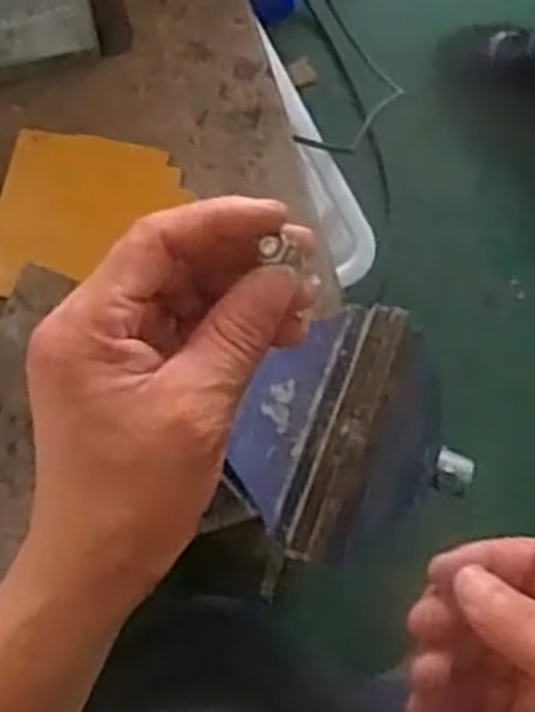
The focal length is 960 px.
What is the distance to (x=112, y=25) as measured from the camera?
2.484 ft

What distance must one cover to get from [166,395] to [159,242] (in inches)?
1.99

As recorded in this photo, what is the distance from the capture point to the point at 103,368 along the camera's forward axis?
0.31 metres

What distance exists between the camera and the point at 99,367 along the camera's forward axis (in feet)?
1.03

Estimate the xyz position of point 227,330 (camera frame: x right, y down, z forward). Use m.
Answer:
(-0.014, -0.009, 0.330)

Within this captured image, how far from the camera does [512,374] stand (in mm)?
1530

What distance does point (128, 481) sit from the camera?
314mm

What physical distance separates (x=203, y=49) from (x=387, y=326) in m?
0.33

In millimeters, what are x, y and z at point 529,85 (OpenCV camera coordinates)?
(403, -414, 1423)

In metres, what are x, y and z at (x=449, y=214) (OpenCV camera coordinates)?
(0.290, -0.228, 1.513)

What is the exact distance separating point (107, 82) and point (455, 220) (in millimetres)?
866

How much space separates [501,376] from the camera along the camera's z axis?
1529mm

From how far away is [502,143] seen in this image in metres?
1.46

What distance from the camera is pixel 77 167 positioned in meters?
0.75

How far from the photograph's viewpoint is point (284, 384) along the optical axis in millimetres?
582

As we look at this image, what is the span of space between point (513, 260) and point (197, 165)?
33.89 inches

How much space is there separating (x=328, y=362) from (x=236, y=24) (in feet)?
1.13

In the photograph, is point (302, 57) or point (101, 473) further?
point (302, 57)

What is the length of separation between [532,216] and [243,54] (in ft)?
2.73
